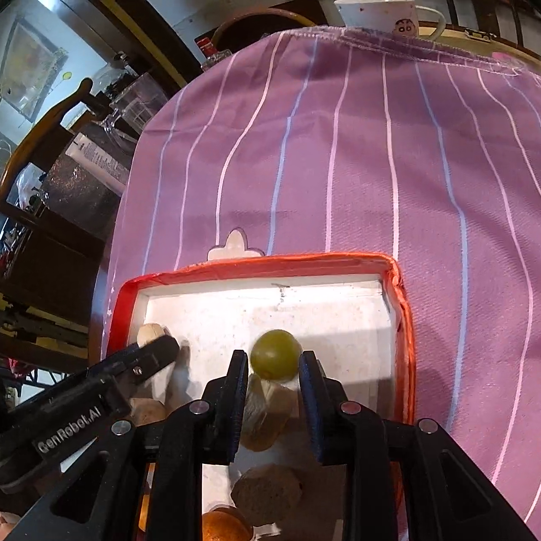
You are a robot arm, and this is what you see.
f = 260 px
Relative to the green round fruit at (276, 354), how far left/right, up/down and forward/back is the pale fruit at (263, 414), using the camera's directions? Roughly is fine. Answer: Left: 6 mm, down: 30 mm and back: 0 mm.
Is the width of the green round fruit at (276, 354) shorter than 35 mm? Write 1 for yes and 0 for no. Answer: 1
